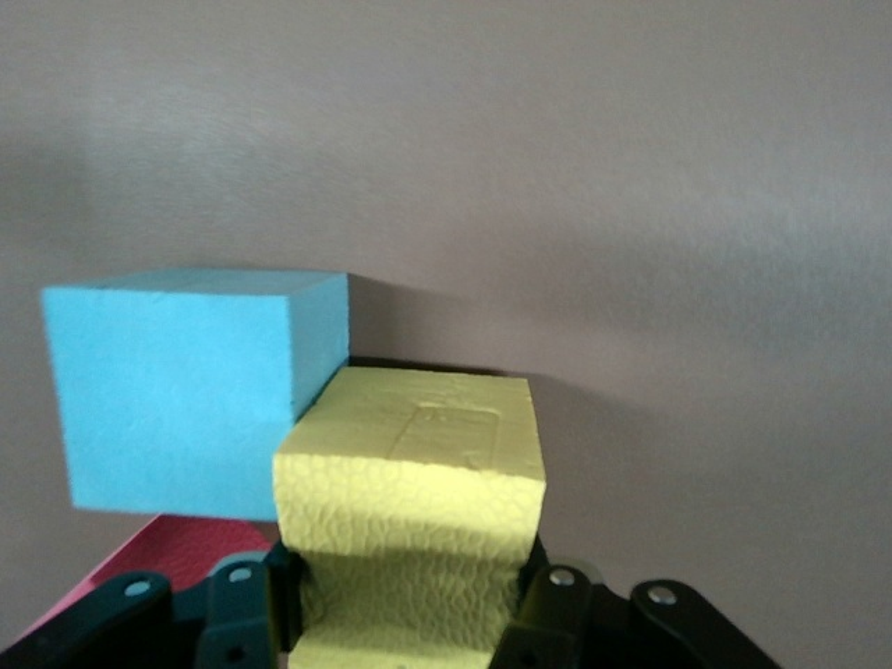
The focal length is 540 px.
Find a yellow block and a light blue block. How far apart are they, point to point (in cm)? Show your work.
Yellow block: at (410, 474), depth ≈ 11.3 cm
Light blue block: at (187, 370), depth ≈ 13.0 cm
Gap in the image plane ≈ 5.9 cm
Depth gap = 13.0 - 11.3 = 1.7 cm
Total distance = √(gap in the image plane² + depth gap²) = √(5.9² + 1.7²) = 6.1 cm
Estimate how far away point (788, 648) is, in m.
0.202
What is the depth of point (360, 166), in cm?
17.2
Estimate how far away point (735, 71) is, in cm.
15.8
